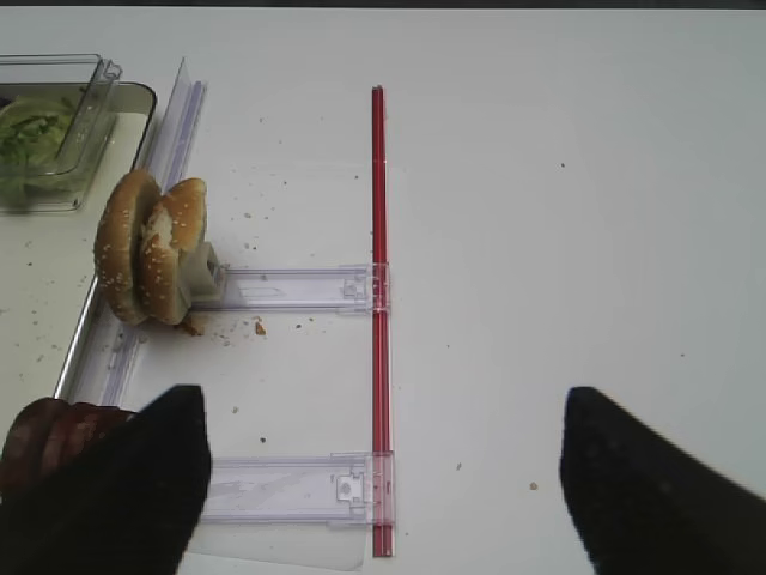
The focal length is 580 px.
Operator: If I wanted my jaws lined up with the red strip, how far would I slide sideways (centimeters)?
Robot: left by 0.2 centimetres
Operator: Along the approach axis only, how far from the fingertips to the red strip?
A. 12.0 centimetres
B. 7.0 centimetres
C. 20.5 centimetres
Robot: C
